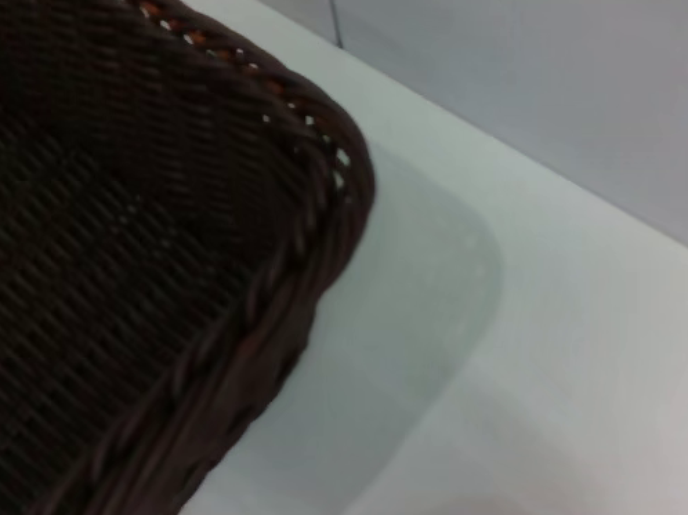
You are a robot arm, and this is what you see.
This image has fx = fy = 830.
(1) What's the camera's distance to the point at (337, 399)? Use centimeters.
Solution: 39.7 cm
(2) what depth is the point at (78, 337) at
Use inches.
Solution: 15.9 in
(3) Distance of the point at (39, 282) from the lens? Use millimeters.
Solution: 422 mm
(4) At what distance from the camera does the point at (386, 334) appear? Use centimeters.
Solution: 40.8 cm
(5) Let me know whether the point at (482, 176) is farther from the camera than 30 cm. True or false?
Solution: True
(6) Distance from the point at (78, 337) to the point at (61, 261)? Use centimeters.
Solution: 4.5 cm
